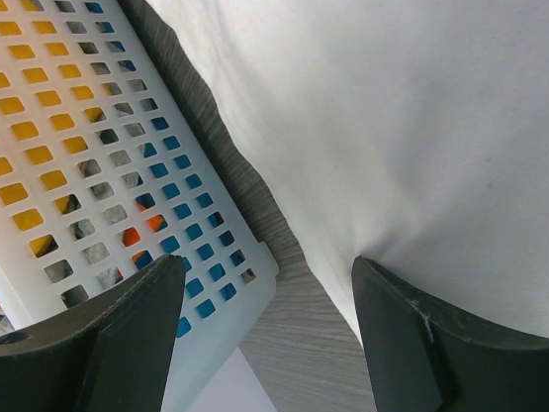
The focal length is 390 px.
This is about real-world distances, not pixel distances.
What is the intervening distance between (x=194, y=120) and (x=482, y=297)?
0.16 metres

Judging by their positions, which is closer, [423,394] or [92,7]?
[423,394]

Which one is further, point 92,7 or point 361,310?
point 92,7

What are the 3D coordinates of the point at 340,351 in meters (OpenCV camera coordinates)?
(0.034, 0.074, 0.197)

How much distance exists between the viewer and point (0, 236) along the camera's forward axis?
12.4 centimetres

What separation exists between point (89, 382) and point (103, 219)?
3.46 inches

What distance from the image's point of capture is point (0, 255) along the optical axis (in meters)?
0.12

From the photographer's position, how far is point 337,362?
0.20 metres

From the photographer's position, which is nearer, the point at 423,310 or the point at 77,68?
the point at 423,310

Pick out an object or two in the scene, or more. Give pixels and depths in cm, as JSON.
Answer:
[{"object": "white slatted plastic basket", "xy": [48, 124], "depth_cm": 14.9}]

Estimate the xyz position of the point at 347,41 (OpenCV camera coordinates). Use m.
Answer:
(0.021, -0.047, 0.112)

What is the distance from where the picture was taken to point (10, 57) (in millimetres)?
149

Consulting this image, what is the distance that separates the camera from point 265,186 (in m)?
0.18

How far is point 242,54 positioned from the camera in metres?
0.15

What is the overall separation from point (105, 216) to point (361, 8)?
0.12 metres

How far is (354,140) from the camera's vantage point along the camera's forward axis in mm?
126

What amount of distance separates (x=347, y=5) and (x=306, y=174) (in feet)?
0.20

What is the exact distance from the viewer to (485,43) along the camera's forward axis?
0.280ft
